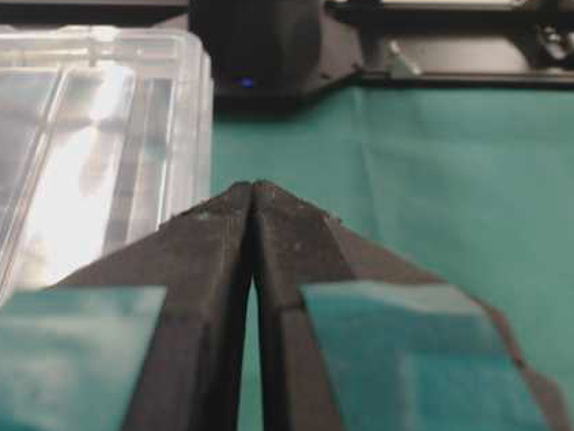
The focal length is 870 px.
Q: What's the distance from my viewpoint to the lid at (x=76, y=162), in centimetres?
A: Estimated at 46.6 centimetres.
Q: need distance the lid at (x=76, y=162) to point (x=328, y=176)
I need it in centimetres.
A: Approximately 27.2 centimetres.
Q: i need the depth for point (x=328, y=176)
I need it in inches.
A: That's 27.3 inches.
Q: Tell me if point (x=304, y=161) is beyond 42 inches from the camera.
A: No
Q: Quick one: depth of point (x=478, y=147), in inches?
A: Estimated at 29.3 inches.
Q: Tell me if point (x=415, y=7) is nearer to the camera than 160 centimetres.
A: Yes
